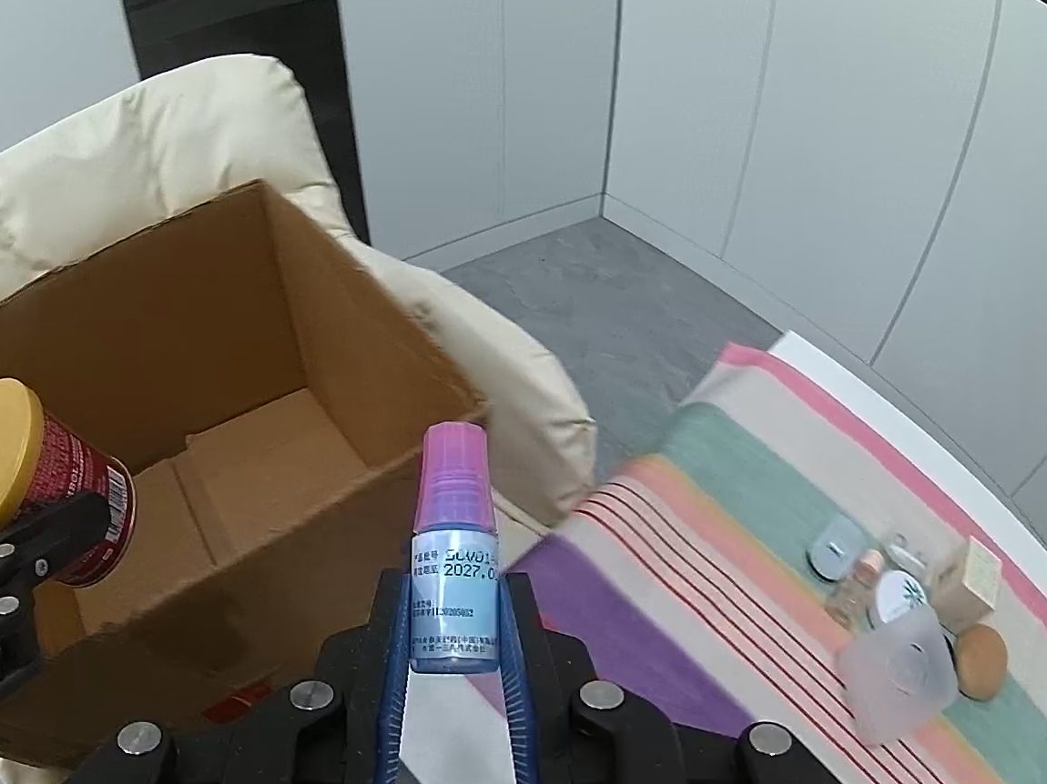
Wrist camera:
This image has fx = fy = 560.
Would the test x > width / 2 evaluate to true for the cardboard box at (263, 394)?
no

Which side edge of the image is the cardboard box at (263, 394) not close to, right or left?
right

